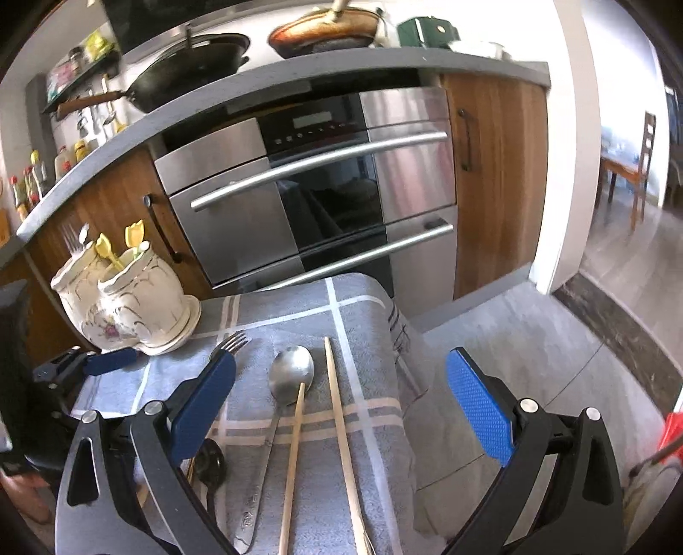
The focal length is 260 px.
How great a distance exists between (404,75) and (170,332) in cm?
65.8

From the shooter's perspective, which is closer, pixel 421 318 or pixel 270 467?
pixel 270 467

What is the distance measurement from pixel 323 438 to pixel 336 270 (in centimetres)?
38.2

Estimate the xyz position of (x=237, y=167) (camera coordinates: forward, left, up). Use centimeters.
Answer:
(41.1, 17.9, 20.0)

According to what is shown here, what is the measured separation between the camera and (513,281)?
83.9 cm

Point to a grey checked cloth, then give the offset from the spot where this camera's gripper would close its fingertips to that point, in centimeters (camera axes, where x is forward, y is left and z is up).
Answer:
(363, 325), offset (11.2, -2.2, -0.5)

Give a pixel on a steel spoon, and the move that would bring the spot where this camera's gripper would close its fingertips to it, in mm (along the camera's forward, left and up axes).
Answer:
(290, 372), offset (71, 39, -37)

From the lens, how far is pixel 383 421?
164 mm

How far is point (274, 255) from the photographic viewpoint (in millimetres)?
526

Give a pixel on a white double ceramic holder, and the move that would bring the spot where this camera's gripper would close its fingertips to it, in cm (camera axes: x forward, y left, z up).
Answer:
(128,305), offset (7.1, 21.0, 1.1)

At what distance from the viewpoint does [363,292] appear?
27.6 cm

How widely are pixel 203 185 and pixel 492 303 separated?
0.949m

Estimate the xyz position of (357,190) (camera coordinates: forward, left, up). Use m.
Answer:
(0.501, -0.039, 0.179)

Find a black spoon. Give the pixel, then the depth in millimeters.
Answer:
(211, 461), 143 millimeters

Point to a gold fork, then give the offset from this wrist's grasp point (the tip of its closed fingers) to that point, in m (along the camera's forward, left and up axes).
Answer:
(233, 342), offset (0.130, 0.113, -0.030)

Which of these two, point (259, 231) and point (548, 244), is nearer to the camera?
point (259, 231)

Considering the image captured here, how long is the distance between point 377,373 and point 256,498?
0.444 feet

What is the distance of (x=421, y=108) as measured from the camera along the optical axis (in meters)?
0.432

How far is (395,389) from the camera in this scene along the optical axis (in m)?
0.193

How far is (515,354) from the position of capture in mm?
663

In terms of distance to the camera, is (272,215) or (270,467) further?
(272,215)

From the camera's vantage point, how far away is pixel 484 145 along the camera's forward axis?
509 mm
